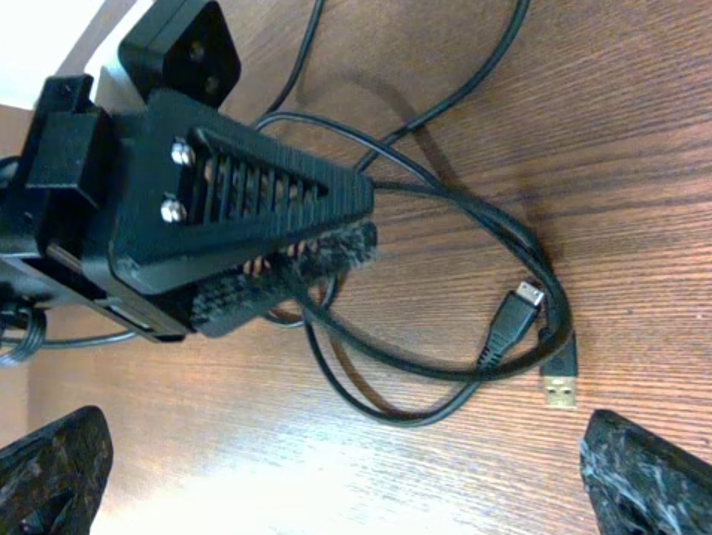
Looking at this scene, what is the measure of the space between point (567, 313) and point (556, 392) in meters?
0.035

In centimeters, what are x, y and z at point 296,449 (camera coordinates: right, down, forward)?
(-4.1, 12.5, 33.4)

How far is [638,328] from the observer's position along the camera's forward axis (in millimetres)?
190

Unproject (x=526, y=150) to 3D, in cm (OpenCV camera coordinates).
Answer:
(7.8, -5.4, 22.4)

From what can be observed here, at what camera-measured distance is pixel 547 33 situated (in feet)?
0.716

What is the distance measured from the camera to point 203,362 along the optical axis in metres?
0.426

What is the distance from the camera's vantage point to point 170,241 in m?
0.139

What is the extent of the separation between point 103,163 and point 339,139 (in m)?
0.188

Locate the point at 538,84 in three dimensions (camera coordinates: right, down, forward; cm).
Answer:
(8.3, -8.3, 22.1)

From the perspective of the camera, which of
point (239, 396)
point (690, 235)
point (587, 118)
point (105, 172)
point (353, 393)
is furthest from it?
point (239, 396)

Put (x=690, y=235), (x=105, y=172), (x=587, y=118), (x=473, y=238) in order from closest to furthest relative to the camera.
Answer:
(x=105, y=172) → (x=690, y=235) → (x=587, y=118) → (x=473, y=238)

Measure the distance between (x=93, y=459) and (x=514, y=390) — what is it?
18.4 centimetres

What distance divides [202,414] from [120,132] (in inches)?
12.97

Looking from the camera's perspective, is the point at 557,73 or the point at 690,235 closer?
the point at 690,235

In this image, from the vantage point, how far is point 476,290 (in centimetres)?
24.0

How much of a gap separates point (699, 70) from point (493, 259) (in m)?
0.107

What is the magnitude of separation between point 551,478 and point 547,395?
0.036 metres

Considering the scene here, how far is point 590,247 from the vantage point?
8.01 inches

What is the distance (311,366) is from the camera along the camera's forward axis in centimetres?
32.5

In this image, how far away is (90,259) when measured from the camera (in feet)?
0.446

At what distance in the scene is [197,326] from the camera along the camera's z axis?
18.7 centimetres

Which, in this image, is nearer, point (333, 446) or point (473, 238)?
point (473, 238)

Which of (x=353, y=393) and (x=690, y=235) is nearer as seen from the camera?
(x=690, y=235)
